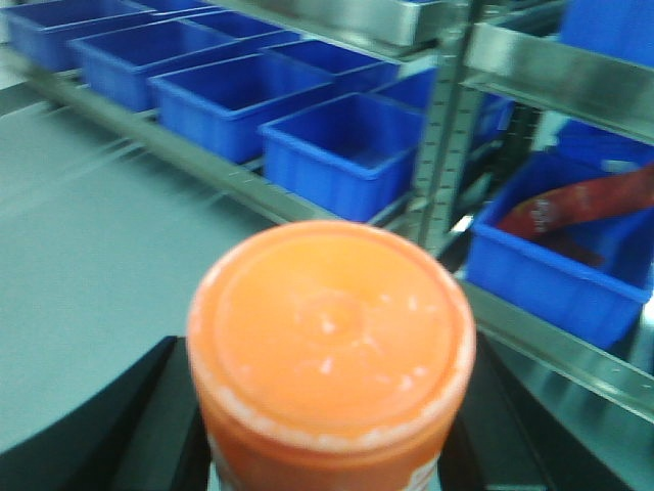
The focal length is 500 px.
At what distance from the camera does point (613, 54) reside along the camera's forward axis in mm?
773

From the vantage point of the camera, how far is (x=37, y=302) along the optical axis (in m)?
1.463

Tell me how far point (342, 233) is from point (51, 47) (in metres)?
1.962

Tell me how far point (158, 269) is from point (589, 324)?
1.174 m

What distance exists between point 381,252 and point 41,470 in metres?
0.067

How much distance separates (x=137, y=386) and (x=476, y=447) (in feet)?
0.201

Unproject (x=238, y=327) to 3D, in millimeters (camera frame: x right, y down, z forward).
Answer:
(-14, 19, 90)

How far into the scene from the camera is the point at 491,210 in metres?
1.122

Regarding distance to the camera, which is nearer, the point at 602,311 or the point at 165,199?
the point at 602,311

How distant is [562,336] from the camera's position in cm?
108.0

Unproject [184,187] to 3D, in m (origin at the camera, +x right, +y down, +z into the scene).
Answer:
(-0.480, -0.131, 1.863)

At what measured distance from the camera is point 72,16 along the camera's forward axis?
1975 millimetres

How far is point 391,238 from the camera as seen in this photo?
10.4 cm

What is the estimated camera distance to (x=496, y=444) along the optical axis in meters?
0.084

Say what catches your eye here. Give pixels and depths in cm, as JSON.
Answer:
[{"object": "orange-lidded jar", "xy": [331, 338], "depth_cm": 8.9}]

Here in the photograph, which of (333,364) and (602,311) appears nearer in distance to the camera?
(333,364)

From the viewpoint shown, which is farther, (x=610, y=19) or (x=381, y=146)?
(x=381, y=146)

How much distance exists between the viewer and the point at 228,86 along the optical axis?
1.705 m
